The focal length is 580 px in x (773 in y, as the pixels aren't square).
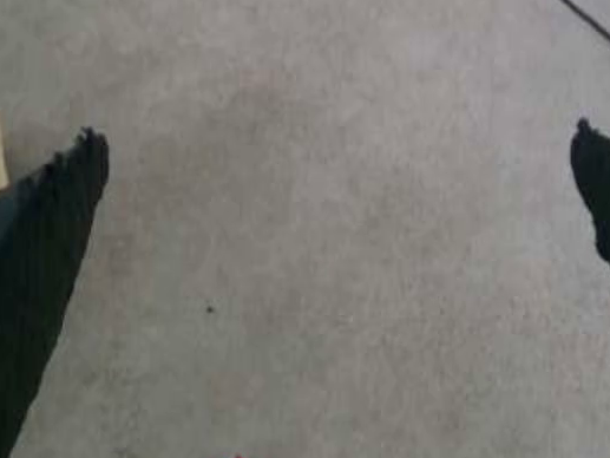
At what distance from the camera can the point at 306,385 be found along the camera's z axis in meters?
0.531

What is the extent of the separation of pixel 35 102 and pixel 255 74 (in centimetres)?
26.3

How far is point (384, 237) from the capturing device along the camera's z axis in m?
0.622

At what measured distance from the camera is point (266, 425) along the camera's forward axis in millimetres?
509

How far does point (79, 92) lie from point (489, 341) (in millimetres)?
505

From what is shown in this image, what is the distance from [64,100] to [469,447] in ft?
1.708

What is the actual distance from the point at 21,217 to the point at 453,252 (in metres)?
0.574

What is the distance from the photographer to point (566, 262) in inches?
24.99

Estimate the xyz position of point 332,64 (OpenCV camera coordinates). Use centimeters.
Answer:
(3.6, -16.4, 75.4)

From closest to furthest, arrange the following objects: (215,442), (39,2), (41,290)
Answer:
(41,290)
(215,442)
(39,2)

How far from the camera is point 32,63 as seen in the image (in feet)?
2.277

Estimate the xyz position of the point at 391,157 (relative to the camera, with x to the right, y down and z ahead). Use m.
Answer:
(0.102, -0.064, 0.683)

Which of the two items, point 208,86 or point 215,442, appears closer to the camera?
point 215,442

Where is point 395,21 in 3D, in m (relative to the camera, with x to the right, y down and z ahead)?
(0.132, -0.225, 0.818)

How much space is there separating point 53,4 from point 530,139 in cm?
64.0

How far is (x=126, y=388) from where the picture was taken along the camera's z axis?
1.675 ft

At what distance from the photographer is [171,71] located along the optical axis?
2.337ft

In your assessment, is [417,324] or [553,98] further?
[553,98]

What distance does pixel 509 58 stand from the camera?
0.803m

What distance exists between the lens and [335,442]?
51.0 centimetres

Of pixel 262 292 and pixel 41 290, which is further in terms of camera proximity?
pixel 262 292

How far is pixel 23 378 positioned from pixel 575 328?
597mm

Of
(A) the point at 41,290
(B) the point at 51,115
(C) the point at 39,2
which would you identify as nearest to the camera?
(A) the point at 41,290
